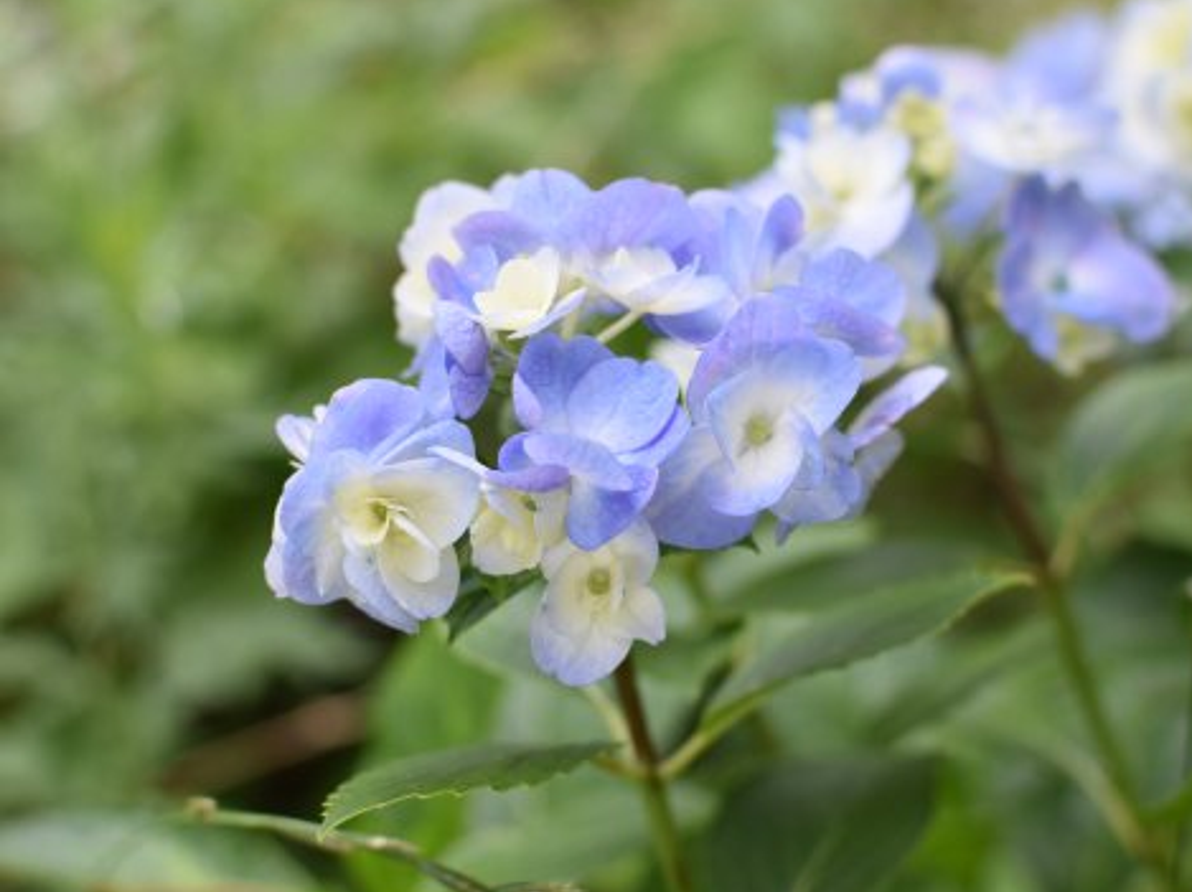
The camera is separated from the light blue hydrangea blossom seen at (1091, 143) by 595 millimetres.
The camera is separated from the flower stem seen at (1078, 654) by 598 millimetres.
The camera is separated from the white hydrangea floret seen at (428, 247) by 506 millimetres.
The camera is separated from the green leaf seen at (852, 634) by 527 millimetres.
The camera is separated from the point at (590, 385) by 462 millimetres.
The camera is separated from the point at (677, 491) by 467 millimetres.
